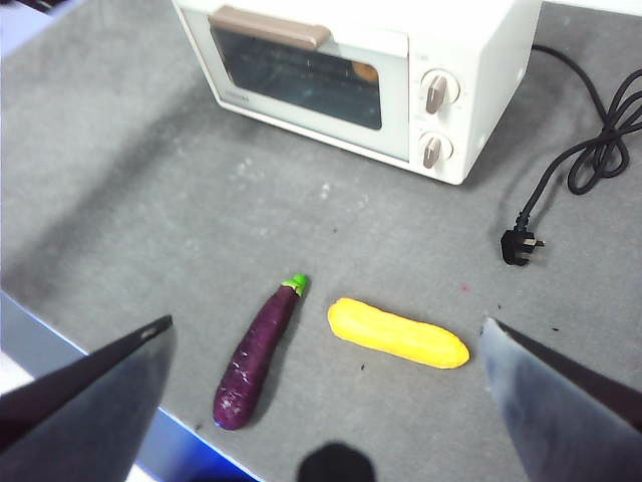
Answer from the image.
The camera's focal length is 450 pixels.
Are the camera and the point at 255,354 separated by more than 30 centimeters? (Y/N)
Y
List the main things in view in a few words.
Toaster oven, eggplant, long yellow object, black power cord, gripper fingers
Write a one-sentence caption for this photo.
A robot gripper hovers over a grey surface with vegetables and a white toaster oven.
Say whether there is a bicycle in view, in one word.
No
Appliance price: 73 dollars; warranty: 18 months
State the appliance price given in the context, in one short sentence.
The appliance price is 73 dollars.
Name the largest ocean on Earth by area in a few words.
The Pacific Ocean
